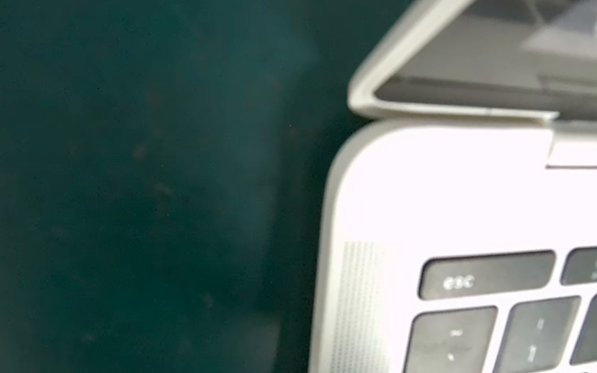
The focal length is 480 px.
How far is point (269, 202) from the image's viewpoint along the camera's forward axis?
0.07 m

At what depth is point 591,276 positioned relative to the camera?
79 millimetres

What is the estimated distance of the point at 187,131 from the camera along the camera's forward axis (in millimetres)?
65

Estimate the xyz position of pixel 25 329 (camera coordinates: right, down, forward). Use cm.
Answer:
(-3.7, 1.9, 6.8)

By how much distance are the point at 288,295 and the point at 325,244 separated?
1.3 centimetres

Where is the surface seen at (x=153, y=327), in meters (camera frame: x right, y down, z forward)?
(-0.021, 0.020, 0.072)

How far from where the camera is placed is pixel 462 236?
0.07m

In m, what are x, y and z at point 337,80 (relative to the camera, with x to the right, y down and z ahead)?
(0.006, -0.013, 0.068)

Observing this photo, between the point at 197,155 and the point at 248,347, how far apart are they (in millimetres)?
30

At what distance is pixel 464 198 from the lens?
0.225ft

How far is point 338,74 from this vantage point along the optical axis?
0.221 ft

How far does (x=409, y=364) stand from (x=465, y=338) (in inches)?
0.42

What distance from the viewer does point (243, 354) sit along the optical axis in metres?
0.08

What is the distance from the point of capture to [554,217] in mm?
73

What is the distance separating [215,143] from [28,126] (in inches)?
0.84

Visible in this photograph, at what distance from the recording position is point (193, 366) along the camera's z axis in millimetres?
75

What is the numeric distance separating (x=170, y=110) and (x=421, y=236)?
0.04 metres
